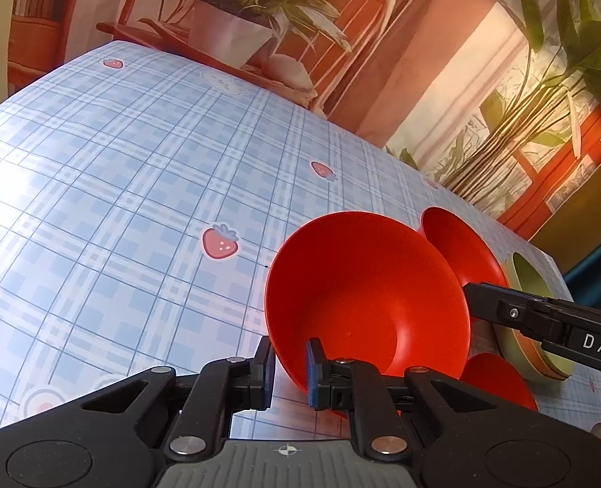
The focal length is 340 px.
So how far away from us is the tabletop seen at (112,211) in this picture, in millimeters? Its depth is about 195mm.
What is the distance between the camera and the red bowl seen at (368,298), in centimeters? Around 20.3cm.
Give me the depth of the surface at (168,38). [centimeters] I'd estimate 48.2cm.
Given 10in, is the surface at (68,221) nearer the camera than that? Yes
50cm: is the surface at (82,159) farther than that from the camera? No
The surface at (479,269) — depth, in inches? Looks like 12.1in.
